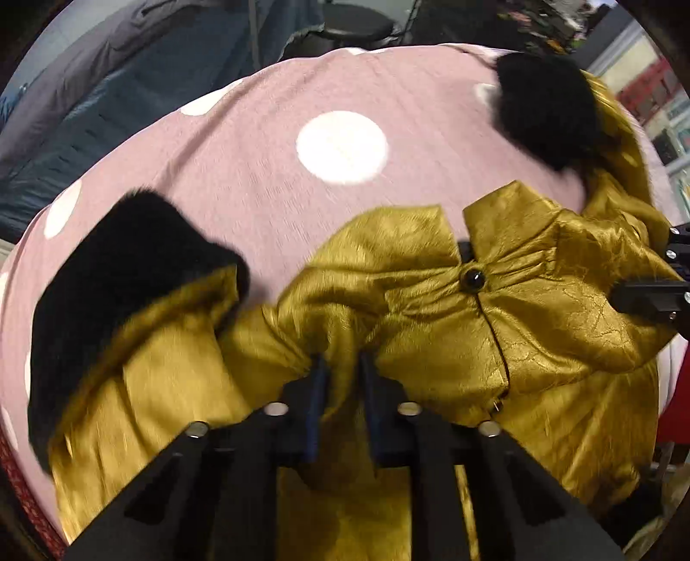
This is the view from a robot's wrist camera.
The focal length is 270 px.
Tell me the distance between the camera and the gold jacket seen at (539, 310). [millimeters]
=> 115mm
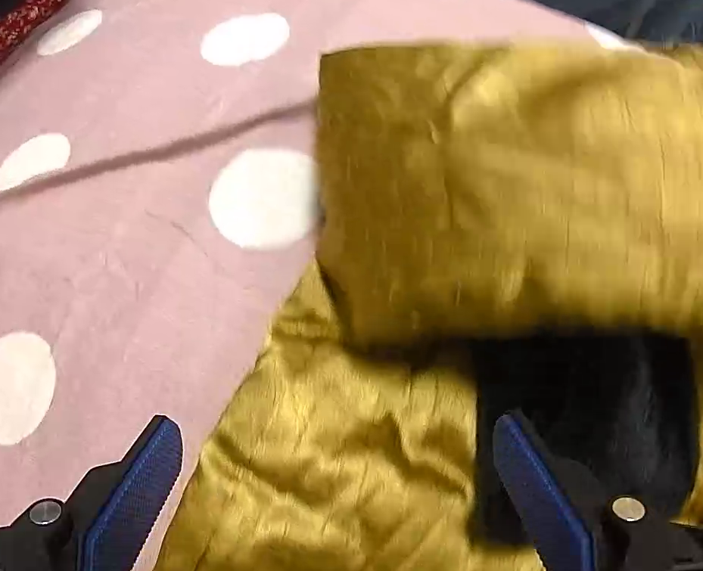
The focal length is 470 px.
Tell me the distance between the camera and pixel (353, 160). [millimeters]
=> 216mm
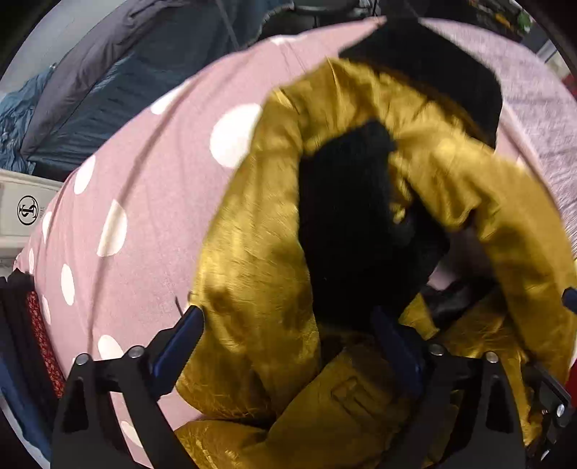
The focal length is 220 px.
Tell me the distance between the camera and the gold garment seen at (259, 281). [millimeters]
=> 108mm
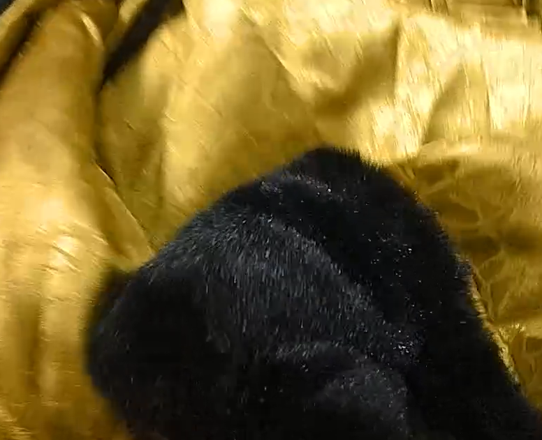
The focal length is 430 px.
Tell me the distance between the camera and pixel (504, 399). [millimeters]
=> 90mm
